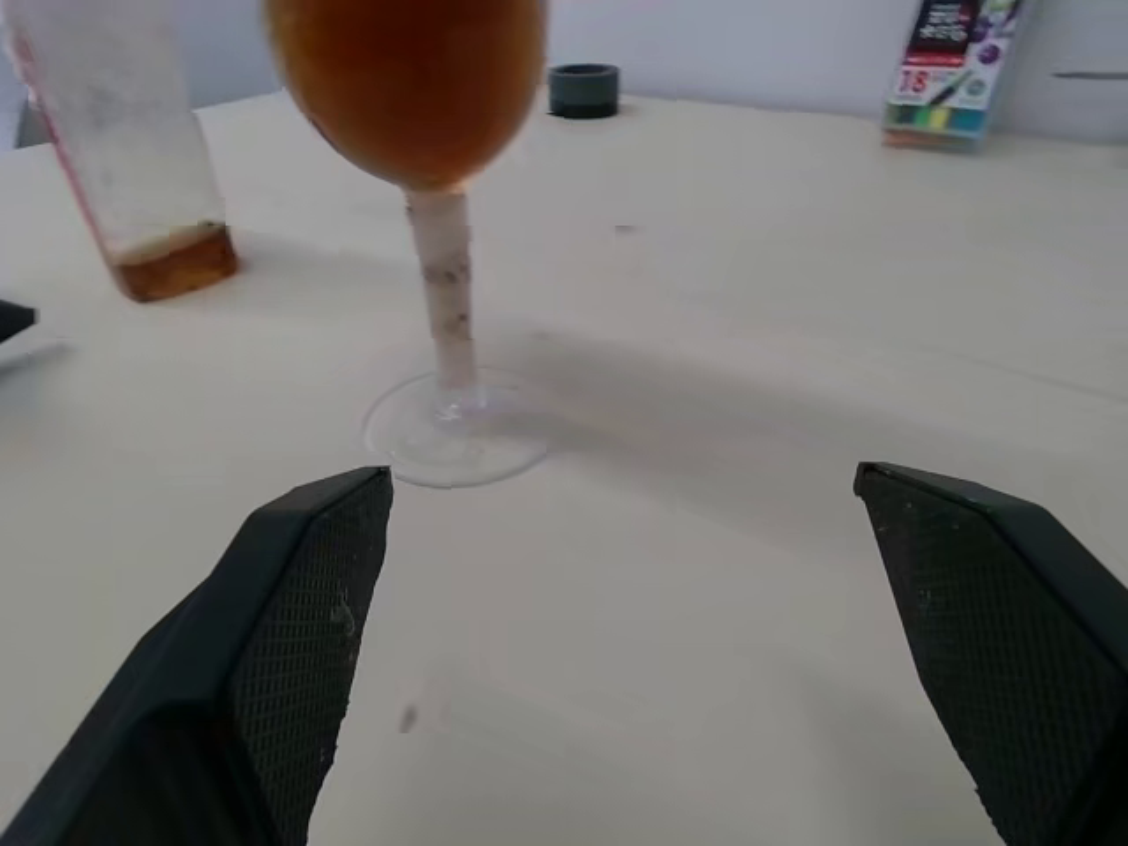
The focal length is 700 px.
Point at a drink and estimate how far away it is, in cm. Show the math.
Pixel: (416, 87)
Endpoints: (293, 95), (533, 95)
Span in pixels = 533 - 293 = 240 px
Real span: about 6.1 cm
Distance from the camera = focal length * real span / span in pixels = 700 * 6.1 / 240 = 17.8 cm
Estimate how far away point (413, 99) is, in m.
0.163
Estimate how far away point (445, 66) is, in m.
0.161
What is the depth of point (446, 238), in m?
0.202
